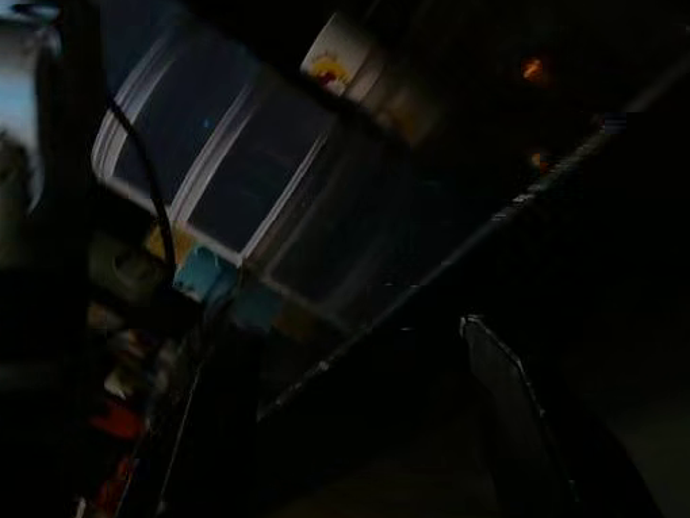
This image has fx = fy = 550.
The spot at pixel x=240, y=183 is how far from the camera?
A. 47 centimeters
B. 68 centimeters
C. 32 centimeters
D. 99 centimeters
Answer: B
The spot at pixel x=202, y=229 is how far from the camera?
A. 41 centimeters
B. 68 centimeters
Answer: B
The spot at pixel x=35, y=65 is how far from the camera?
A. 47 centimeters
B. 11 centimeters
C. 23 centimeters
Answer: C
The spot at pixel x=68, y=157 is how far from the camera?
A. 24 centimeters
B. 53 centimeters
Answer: A
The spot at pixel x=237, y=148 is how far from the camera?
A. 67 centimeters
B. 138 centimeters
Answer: A
